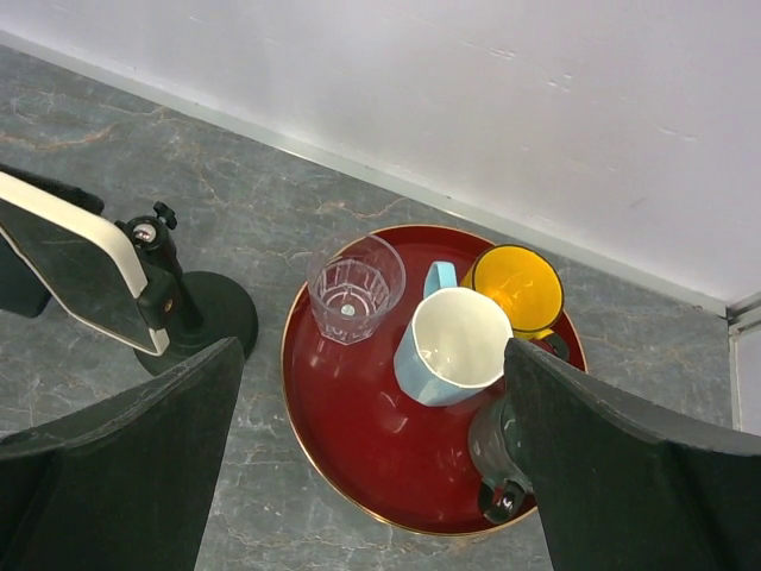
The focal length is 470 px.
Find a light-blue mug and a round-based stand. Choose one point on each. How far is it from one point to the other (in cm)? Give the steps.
Light-blue mug: at (450, 351), depth ≈ 44.1 cm
Round-based stand: at (222, 302), depth ≈ 44.0 cm
Difference in the image plane ≈ 22.0 cm
Depth difference = 44.1 - 44.0 = 0.1 cm
Distance = √(difference in the image plane² + depth difference²) = √(22.0² + 0.1²) = 22.0 cm
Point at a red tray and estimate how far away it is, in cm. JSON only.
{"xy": [392, 452], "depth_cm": 41.9}
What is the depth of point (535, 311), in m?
0.438
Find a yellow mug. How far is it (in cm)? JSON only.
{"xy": [511, 274], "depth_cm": 45.1}
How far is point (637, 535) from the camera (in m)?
0.075
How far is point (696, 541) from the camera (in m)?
0.064
